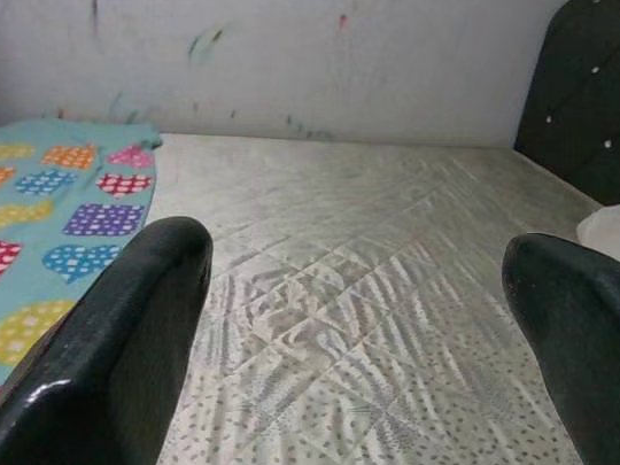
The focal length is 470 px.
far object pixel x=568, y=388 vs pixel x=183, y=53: Pixel x=183, y=53
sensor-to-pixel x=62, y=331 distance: 0.065 m
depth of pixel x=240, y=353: 0.642 m
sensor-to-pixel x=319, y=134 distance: 1.520 m
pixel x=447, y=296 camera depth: 0.797 m
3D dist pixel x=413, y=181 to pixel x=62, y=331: 1.246 m
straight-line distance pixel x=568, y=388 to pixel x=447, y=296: 0.749 m
